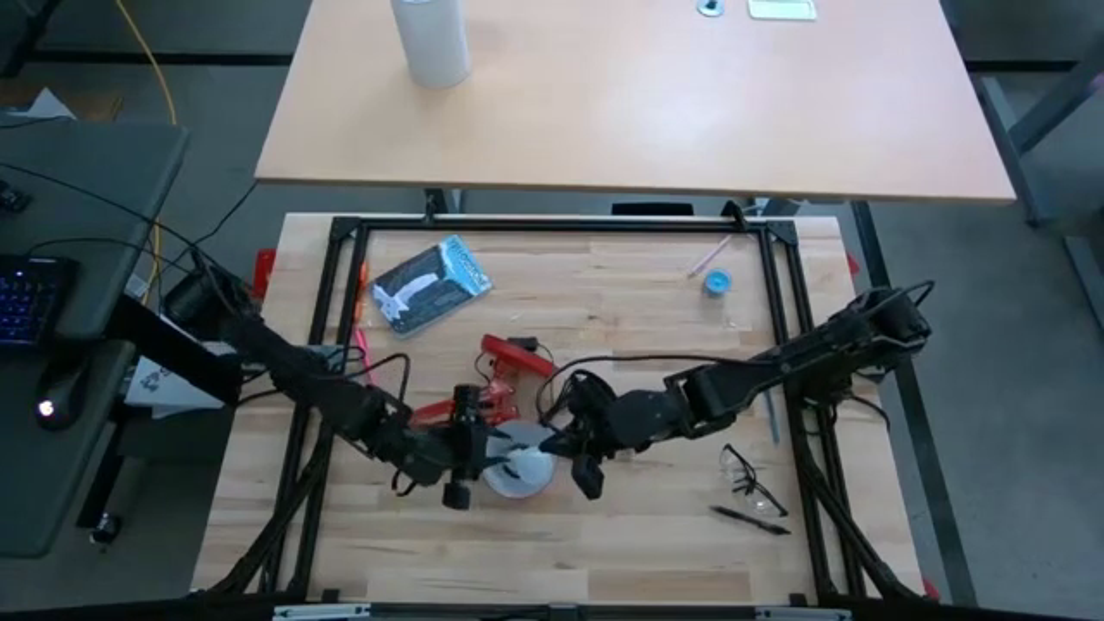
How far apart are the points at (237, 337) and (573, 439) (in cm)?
43.3
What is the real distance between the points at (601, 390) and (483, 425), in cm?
20.4
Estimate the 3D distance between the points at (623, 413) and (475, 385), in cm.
26.9
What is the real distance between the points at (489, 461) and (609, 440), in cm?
21.9
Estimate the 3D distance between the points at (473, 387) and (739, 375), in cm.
37.5
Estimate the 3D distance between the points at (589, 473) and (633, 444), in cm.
7.9
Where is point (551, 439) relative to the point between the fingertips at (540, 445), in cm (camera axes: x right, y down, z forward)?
1.5, -1.2, -1.0
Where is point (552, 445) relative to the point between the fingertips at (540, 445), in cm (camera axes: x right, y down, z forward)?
1.7, -0.5, -2.1
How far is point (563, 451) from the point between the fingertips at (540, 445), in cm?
3.9
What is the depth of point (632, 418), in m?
0.63
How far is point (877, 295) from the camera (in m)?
0.69
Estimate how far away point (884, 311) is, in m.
0.68
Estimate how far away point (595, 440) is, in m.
0.72
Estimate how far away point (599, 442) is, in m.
0.72
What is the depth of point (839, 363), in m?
0.83
